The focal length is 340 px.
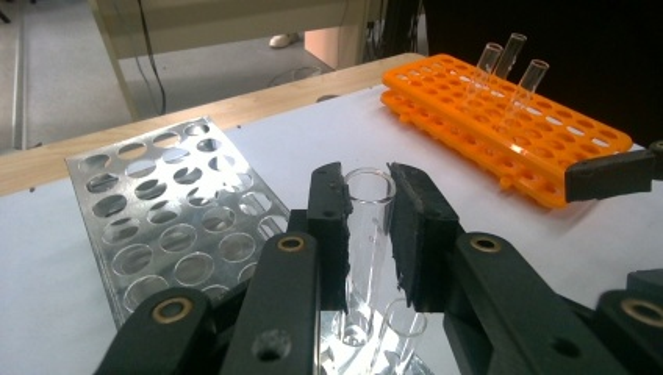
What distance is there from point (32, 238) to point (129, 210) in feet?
0.459

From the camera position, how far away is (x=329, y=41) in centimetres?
205.1

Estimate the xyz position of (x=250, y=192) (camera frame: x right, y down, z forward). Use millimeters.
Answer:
(-50, 3, 213)

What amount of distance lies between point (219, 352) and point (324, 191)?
0.151 ft

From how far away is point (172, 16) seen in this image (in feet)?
4.205

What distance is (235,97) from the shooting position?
0.481 metres

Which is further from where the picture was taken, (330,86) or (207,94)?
(207,94)

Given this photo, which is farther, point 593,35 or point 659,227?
point 593,35

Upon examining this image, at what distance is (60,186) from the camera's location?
0.310 m

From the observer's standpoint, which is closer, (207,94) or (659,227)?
(659,227)

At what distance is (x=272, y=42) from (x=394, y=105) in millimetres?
2203

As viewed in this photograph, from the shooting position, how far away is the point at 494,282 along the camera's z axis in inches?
2.37

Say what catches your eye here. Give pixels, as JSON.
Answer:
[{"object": "clear test tube", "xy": [368, 235]}]

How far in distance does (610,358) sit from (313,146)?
341mm

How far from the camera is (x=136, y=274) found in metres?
0.167

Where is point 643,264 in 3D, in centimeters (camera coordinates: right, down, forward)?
(26.0, 6.4, 28.0)

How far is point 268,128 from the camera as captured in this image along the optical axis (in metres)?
0.393

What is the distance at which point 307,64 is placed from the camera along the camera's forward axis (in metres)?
2.181
